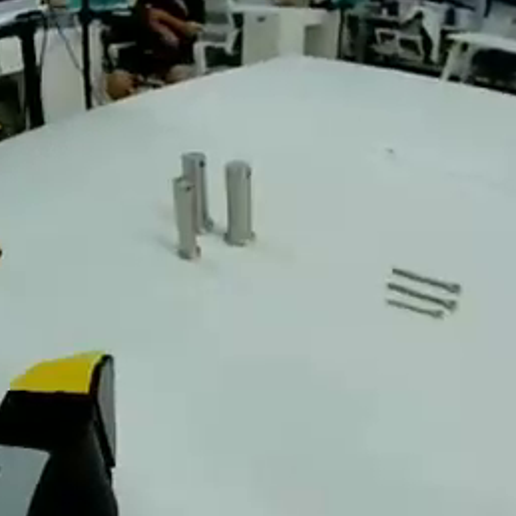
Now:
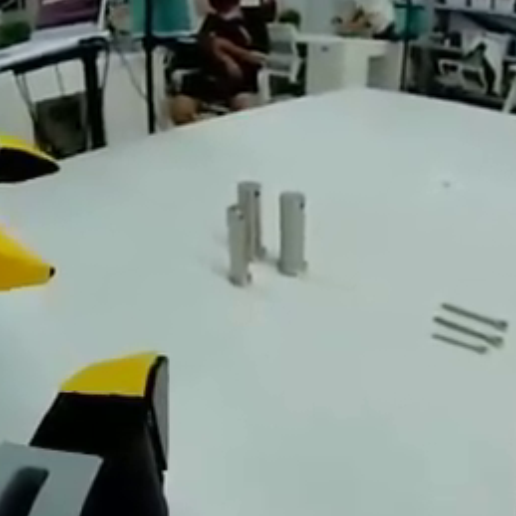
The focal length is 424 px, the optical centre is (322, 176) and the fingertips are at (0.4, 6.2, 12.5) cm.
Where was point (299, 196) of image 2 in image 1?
[245, 165]
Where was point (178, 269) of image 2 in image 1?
[125, 246]
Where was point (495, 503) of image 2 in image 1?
[458, 470]
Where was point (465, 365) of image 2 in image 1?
[420, 331]
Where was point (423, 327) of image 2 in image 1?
[376, 294]
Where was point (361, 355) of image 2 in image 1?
[315, 324]
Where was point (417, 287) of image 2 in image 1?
[366, 254]
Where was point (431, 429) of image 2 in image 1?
[390, 396]
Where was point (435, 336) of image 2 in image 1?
[389, 302]
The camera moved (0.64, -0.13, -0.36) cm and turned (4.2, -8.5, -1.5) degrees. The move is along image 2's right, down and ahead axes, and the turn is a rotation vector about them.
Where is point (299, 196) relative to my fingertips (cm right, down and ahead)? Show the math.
In image 1: (245, 165)
Lens distortion: too large to triangulate
Depth ≈ 31.7 cm
Right of the camera = (x - centre x) × depth / focal length = (299 - 322) × 31.7 / 424 = -1.7 cm
Down from the camera = (y - centre y) × depth / focal length = (196 - 176) × 31.7 / 424 = 1.5 cm
Offset = (right, down, depth) - fingertips = (-1.7, 1.5, 31.7) - (0.4, 6.2, 12.5) = (-2.1, -4.7, 19.2) cm
Between the fingers? no
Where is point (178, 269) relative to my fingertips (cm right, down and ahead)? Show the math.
In image 1: (125, 246)
Lens distortion: too large to triangulate
Depth ≈ 32.4 cm
Right of the camera ≈ -11.7 cm
Down from the camera ≈ 7.6 cm
Offset = (right, down, depth) - fingertips = (-11.7, 7.6, 32.4) - (0.4, 6.2, 12.5) = (-12.1, 1.4, 19.9) cm
Between the fingers? no
